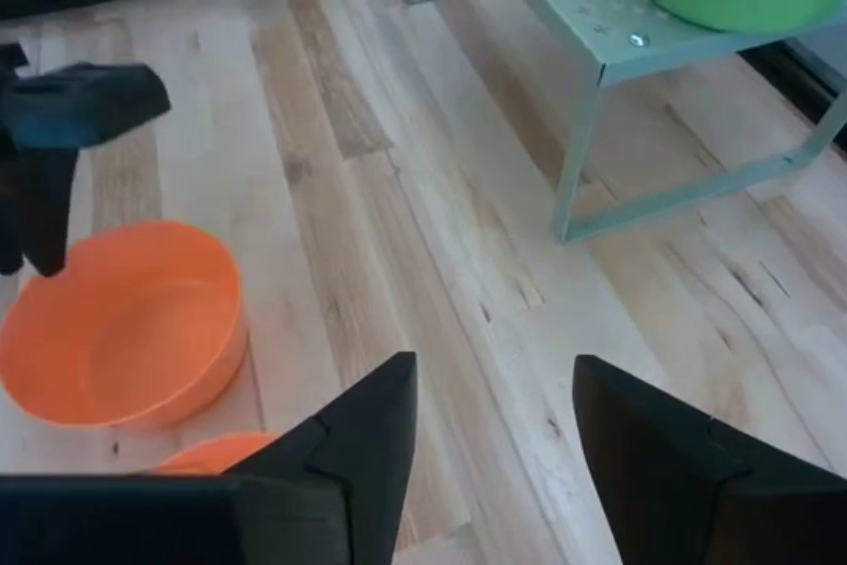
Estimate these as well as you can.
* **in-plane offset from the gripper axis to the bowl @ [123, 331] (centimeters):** left 20.3 and down 7.4
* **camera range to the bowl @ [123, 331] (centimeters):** 29.9
